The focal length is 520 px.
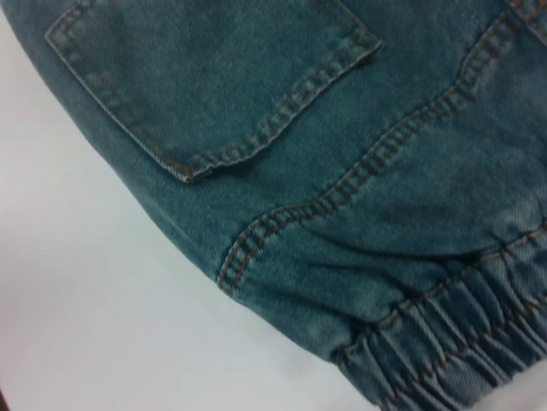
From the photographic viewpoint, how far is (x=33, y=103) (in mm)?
274

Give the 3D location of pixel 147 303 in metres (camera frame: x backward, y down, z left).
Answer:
(-0.243, 0.045, 0.062)

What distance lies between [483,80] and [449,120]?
0.86 inches

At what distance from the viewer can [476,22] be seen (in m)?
0.228

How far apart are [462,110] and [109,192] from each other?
0.555 feet

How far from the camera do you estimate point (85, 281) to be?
0.252m

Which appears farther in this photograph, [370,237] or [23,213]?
[23,213]

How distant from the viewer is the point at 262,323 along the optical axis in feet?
0.755

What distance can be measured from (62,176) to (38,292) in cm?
5.8

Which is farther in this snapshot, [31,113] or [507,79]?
[31,113]

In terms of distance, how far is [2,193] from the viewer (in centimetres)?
27.0

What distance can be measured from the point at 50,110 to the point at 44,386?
0.138m

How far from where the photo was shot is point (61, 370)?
0.248m

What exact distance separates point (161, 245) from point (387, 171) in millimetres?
110

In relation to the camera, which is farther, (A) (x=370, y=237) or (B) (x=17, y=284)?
(B) (x=17, y=284)

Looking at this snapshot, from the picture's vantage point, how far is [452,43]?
23.0cm

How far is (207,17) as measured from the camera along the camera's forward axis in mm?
241

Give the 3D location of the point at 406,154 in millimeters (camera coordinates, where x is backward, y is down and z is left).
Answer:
(-221, -22, -54)

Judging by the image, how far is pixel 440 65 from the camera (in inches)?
9.06

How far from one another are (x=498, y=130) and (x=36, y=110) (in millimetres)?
227

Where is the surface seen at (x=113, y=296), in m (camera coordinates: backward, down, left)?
(-0.248, 0.043, 0.079)
